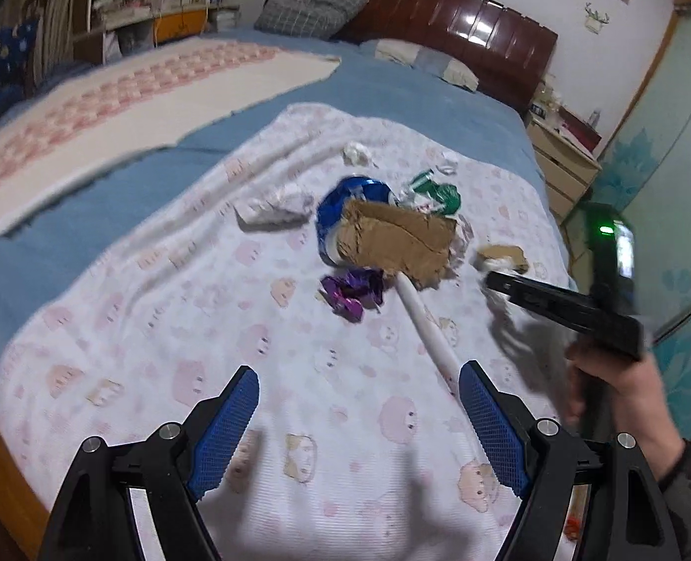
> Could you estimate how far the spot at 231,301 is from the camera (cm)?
around 23.4 cm
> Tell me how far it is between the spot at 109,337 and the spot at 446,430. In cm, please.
around 26.0 cm
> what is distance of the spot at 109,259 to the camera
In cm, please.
around 22.5 cm
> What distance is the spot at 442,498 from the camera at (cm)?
around 13.9 cm
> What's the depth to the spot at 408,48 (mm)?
around 1240 mm
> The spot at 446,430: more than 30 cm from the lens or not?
nope
